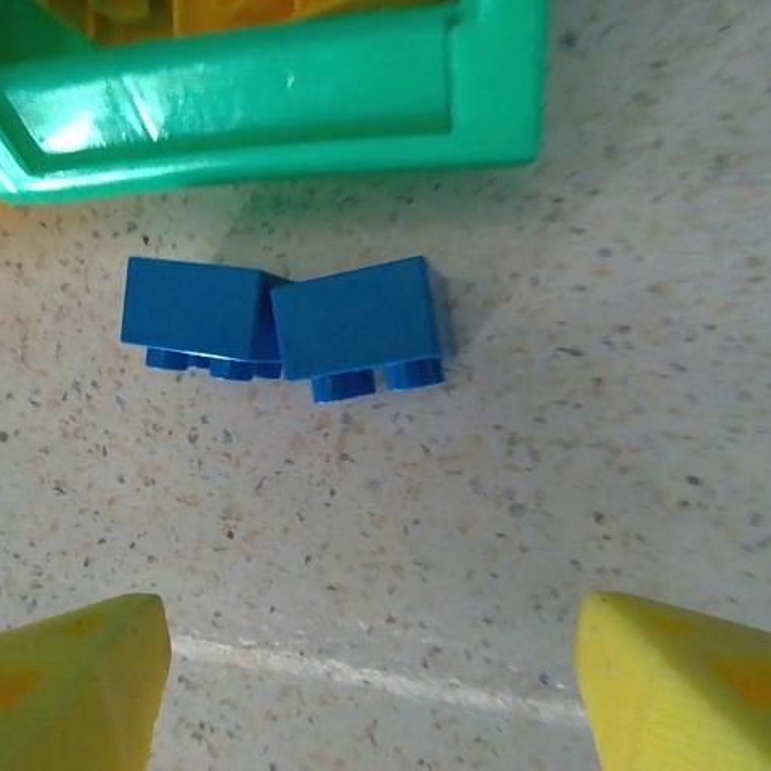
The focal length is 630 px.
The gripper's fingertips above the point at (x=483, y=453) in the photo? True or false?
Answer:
False
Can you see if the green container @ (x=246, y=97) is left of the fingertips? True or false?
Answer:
True
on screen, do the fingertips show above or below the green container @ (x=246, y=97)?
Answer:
Below
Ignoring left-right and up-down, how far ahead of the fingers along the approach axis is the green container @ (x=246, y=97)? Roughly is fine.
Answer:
0.06 m
